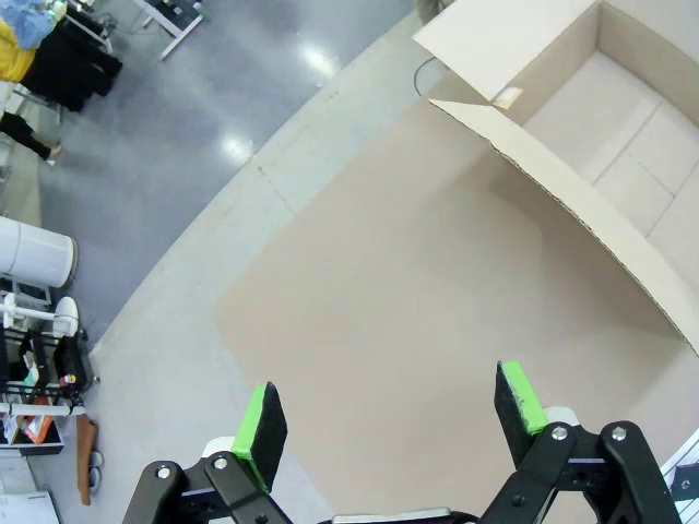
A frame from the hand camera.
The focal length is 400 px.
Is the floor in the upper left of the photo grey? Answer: Yes, the floor there is grey.
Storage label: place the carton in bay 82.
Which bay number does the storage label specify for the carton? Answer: The label specifies bay 82.
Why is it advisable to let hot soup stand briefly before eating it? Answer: Letting it stand allows it to cool, which helps prevent a burnt mouth.
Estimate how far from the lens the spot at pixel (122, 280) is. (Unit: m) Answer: 2.1
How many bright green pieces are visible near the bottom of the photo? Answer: Two green pieces
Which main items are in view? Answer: Open cardboard box, gripper fingers, white cylinder, cart
